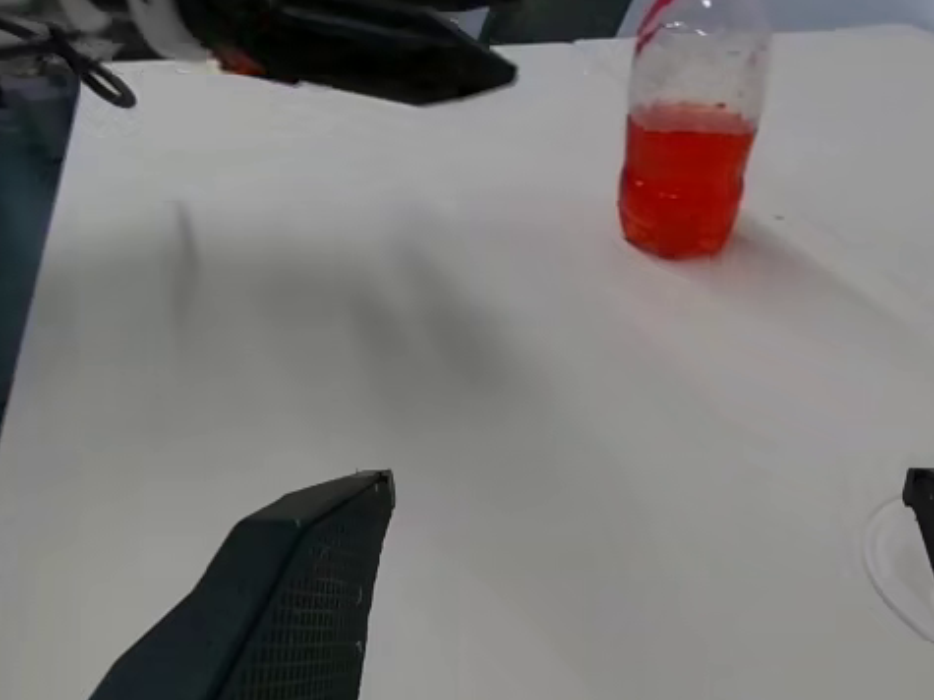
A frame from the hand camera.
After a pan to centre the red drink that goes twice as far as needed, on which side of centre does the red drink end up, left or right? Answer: left
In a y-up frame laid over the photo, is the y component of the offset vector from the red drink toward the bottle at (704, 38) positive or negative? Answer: positive
